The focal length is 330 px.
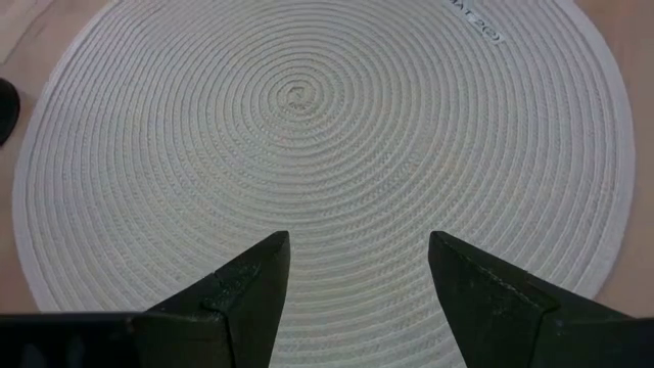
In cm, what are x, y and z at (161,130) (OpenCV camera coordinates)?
(-10.7, -3.6, 21.0)

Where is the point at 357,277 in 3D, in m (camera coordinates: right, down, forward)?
(0.014, 0.045, 0.167)

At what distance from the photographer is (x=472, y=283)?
7.9 centimetres

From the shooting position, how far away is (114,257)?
183 millimetres

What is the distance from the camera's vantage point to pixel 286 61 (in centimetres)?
22.1

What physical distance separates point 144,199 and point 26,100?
0.435ft

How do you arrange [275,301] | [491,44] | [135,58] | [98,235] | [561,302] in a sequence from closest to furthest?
1. [561,302]
2. [275,301]
3. [98,235]
4. [491,44]
5. [135,58]

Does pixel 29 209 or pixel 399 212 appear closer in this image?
pixel 399 212

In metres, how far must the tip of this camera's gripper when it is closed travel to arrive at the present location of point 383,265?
0.06

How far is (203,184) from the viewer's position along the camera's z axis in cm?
19.3

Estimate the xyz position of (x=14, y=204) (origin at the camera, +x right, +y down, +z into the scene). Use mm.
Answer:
(-195, 11, 202)

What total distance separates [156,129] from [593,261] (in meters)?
0.26

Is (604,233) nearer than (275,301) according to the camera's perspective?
No

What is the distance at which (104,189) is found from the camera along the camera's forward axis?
200 mm

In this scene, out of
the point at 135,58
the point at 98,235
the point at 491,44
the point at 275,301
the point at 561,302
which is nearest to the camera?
the point at 561,302

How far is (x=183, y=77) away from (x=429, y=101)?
164 mm

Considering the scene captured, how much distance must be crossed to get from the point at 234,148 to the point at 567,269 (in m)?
0.19

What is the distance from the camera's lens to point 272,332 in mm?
87

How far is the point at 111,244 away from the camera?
186 mm

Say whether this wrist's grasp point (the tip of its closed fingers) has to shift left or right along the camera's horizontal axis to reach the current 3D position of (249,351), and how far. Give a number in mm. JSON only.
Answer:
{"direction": "left", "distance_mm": 27}

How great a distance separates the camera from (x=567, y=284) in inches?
6.12

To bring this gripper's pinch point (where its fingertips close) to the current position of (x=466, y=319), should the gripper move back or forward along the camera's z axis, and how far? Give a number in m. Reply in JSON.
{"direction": "back", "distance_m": 0.027}

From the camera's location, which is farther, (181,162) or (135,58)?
(135,58)

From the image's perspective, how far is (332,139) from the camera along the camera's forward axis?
19.7 centimetres

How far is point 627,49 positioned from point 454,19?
10.3 cm

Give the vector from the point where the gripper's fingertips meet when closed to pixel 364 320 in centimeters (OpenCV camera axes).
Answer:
(0.6, 4.5, 5.0)

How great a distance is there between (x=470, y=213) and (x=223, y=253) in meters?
0.13
